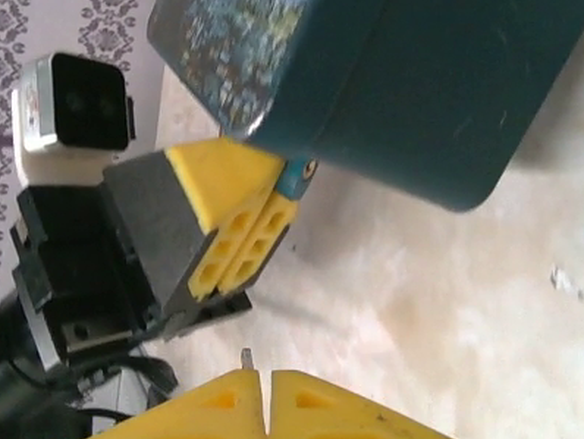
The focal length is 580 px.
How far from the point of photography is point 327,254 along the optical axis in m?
0.293

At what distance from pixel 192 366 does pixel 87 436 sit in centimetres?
10.0

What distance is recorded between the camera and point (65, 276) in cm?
20.5

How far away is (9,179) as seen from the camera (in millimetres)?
711

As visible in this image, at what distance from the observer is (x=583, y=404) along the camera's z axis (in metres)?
0.160

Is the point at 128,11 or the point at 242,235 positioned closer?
the point at 242,235

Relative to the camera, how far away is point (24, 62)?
0.701 meters

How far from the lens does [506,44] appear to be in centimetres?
14.4

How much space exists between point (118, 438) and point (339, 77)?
8.9 cm

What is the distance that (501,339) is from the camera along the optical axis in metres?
0.187

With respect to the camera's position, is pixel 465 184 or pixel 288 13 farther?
pixel 465 184

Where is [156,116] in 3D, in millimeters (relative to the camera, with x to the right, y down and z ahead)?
(-185, -140, 771)

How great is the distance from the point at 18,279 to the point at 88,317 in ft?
0.097

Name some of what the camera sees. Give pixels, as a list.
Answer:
- key (247, 360)

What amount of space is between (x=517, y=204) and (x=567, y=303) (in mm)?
34

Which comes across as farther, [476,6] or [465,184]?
[465,184]

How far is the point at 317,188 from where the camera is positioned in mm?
308

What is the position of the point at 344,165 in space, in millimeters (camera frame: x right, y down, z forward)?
(13, -14, 145)
